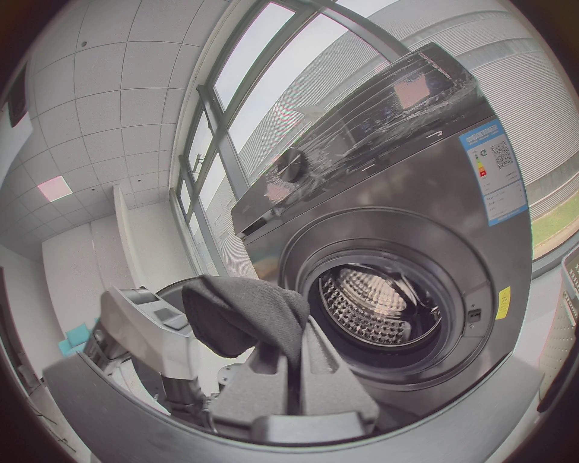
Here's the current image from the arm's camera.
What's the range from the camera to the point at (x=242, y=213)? Maybe 0.411 meters.
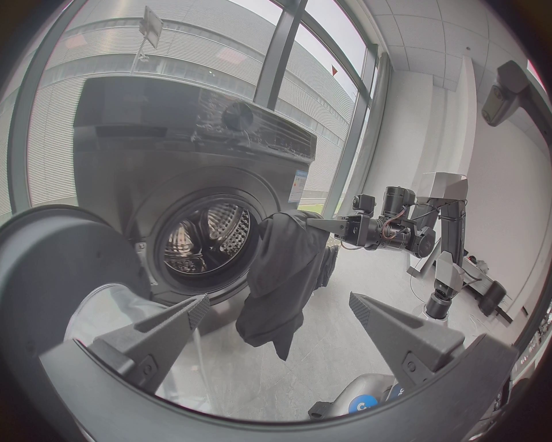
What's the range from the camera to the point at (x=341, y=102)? Maybe 1.354 meters.
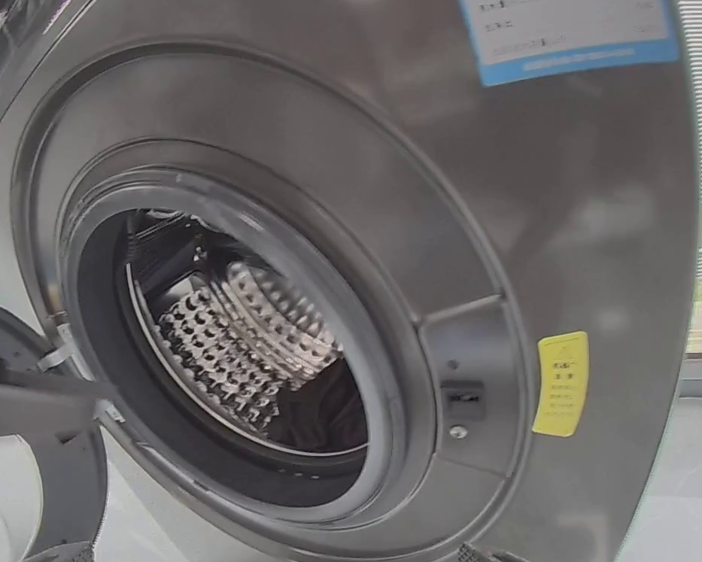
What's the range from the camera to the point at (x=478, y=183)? Maybe 0.144 meters.
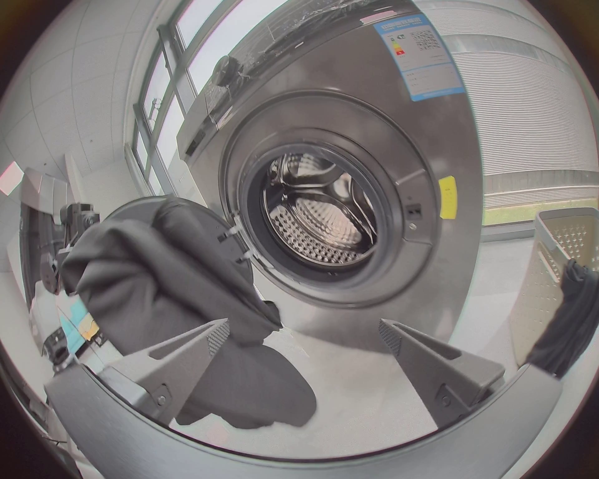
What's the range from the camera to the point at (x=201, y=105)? Maybe 0.249 meters.
